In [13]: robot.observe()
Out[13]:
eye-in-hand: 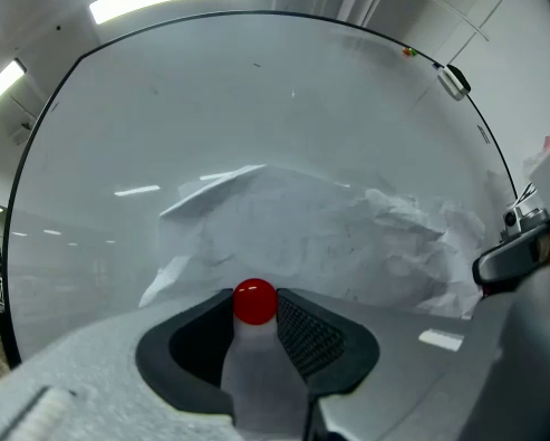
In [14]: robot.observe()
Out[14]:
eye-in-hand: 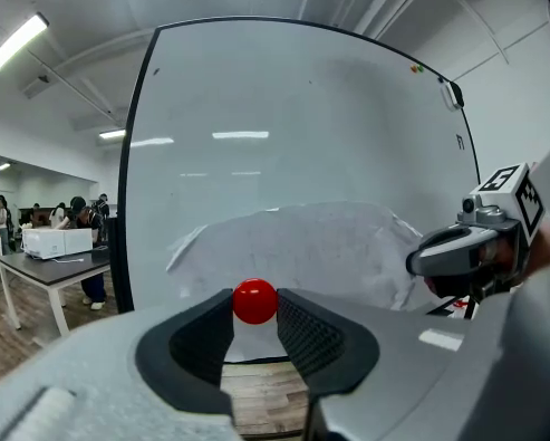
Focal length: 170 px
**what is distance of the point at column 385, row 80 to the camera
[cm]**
36.3cm

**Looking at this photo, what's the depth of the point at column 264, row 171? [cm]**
31.4cm

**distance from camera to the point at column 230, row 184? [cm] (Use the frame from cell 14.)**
30.5cm

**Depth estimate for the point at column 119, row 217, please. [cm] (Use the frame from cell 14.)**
27.1cm

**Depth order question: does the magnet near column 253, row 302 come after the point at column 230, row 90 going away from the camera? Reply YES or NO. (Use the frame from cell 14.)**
NO

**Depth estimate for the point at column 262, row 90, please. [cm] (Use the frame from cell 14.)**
30.9cm

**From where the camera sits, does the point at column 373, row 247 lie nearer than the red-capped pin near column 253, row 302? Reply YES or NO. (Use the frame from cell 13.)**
NO

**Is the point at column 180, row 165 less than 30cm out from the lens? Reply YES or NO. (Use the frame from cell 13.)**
YES

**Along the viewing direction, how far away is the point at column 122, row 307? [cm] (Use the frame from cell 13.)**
10.0cm

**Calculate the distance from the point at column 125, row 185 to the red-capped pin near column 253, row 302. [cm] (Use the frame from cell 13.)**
15.1cm

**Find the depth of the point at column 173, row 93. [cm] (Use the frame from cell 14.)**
27.9cm

